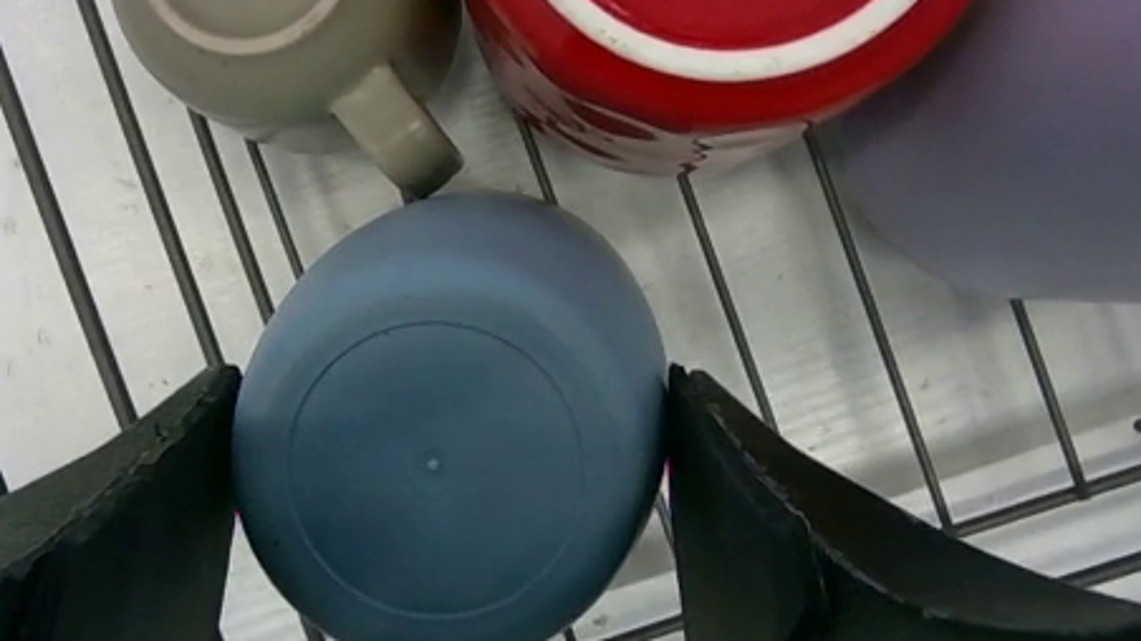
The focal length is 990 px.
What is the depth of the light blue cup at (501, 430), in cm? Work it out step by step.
True size ~ 5.4 cm
Edges: (233, 430), (660, 430)
Size in the image = 660 - 233 = 427 px
Distance from the camera = focal length * true size / size in the image = 990 * 5.4 / 427 = 12.5 cm
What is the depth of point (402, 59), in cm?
18.4
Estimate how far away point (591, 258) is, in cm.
13.8
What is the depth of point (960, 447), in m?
0.241
